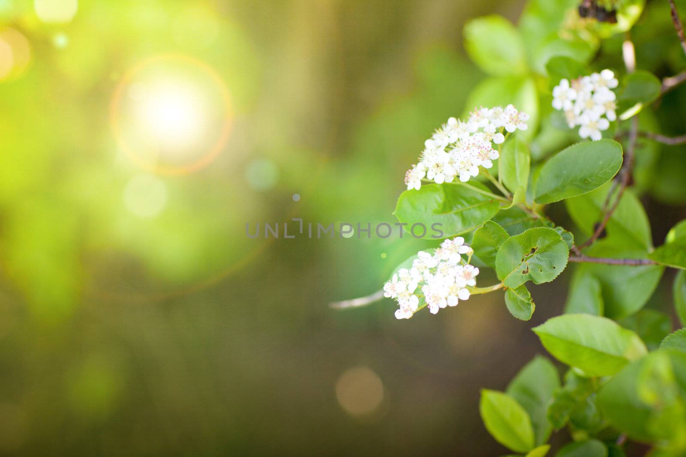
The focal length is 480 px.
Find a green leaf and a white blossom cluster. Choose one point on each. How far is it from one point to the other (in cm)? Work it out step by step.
Green leaf: at (591, 343), depth ~ 18.4 cm
White blossom cluster: at (465, 146), depth ~ 18.6 cm
Gap across the image ~ 9.0 cm
Depth gap = 18.6 - 18.4 = 0.2 cm
Total distance = sqrt(gap across the image**2 + depth gap**2) = sqrt(9.0**2 + 0.2**2) = 9.0 cm
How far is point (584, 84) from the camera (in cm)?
21.4
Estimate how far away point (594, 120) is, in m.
0.215
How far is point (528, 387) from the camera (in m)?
0.266
